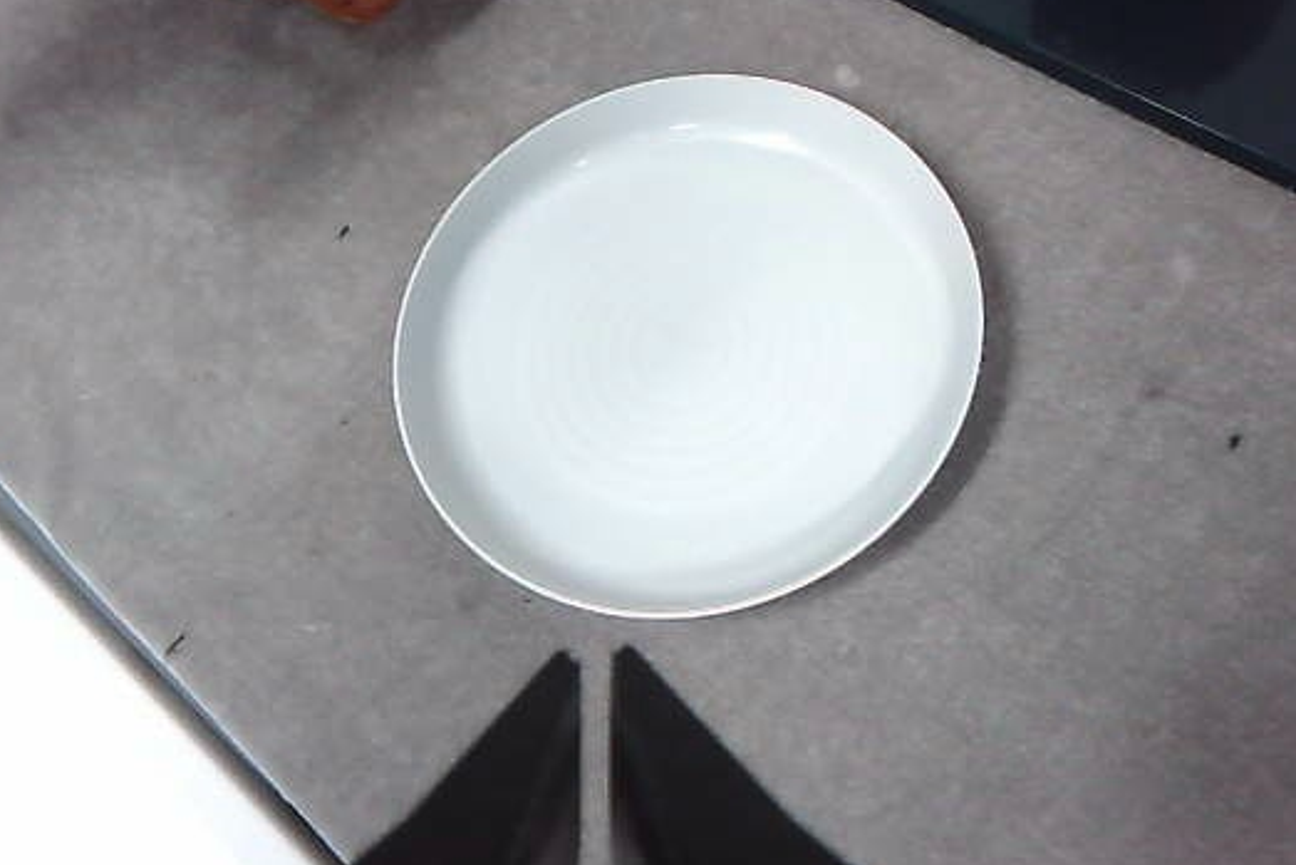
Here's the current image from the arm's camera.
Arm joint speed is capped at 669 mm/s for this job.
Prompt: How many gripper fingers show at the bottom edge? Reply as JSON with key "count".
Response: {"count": 2}

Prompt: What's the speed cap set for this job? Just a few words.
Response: 669 mm/s

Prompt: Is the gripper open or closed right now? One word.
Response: Closed

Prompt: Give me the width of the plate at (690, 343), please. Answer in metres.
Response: about 0.186 m

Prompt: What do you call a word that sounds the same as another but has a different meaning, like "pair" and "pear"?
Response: It's called a homophone.

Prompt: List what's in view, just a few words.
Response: White plate, grey countertop, black gripper fingers, dark glossy panel, partial orange-brown object

